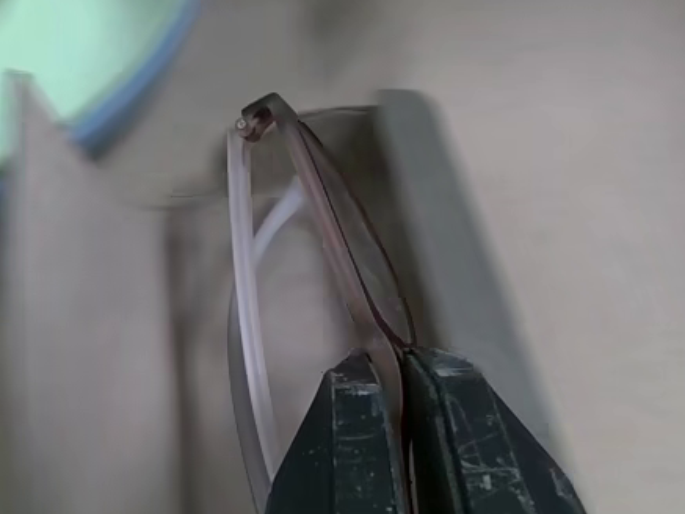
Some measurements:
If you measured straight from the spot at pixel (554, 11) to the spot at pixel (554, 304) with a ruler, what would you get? 10.6 centimetres
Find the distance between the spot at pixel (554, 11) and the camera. 20.9 centimetres
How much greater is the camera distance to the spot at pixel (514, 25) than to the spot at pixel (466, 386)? 12.3 centimetres
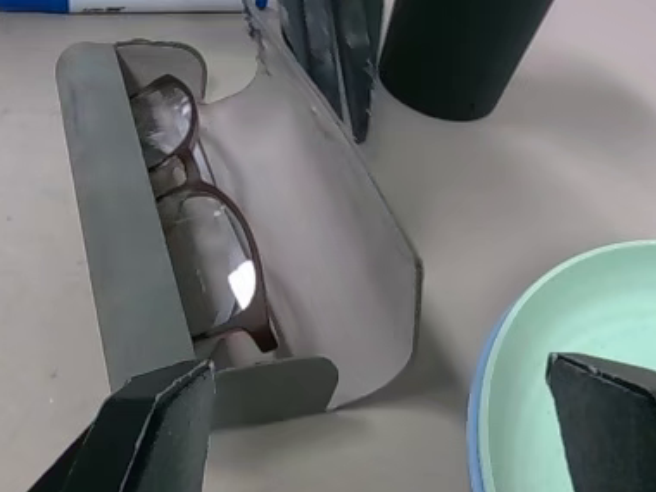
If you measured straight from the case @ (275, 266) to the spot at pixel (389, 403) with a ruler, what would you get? 5.7 centimetres
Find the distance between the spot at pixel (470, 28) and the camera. 27.8 centimetres
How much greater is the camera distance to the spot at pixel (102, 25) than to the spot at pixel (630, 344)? 8.4 centimetres
